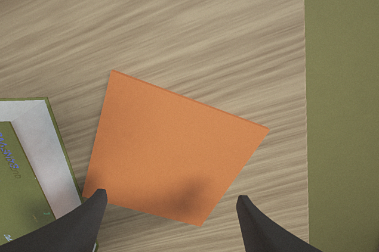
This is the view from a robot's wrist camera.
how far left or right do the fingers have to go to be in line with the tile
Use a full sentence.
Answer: The TCP must translate sideways to align with the tile, by 0.4 centimetres to the left.
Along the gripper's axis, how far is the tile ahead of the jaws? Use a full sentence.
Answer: The approach depth from the fingertips to the tile is about 3.4 centimetres.
